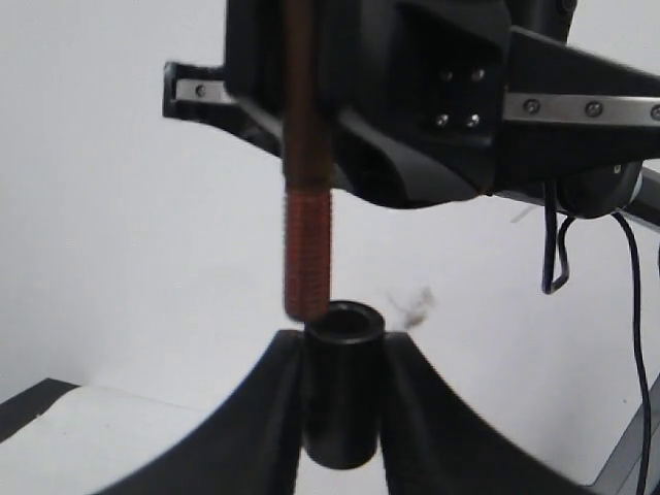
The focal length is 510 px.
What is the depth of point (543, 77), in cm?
13.9
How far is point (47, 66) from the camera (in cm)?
72.3
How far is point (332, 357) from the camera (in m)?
0.101
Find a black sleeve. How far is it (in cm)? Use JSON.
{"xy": [342, 396], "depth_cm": 10.3}
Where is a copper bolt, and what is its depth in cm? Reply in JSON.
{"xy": [307, 259], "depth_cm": 8.9}
